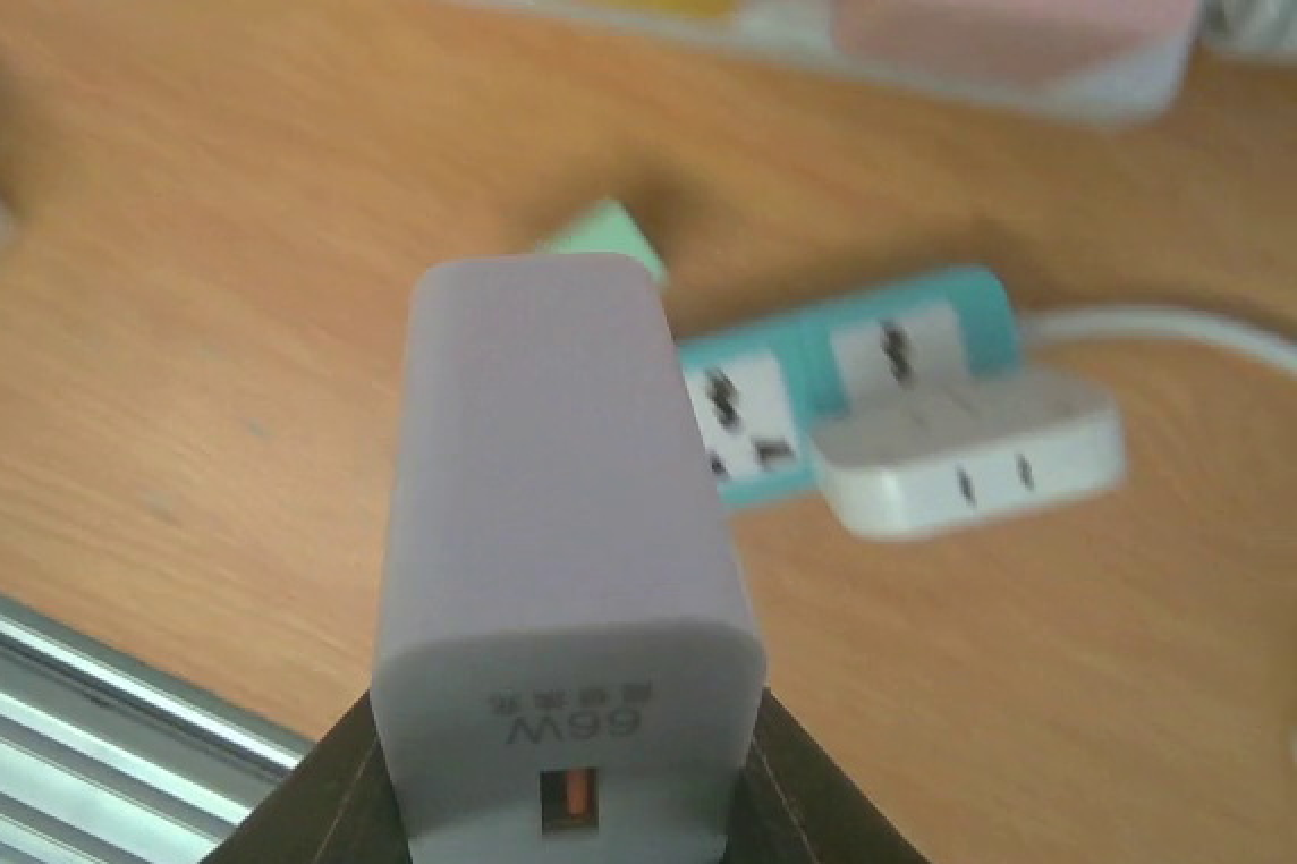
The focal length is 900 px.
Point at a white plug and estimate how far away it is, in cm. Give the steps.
Location: (969, 452)
Edge pixels: (817, 484), (1119, 413)
Size in pixels = √((1119 - 817)² + (484 - 413)²) = 310 px
True size ≈ 6.5 cm
Depth = focal length × true size / size in pixels = 900 × 6.5 / 310 = 18.9 cm
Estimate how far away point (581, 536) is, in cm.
6.6
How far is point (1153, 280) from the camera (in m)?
0.264
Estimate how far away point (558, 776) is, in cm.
7.2
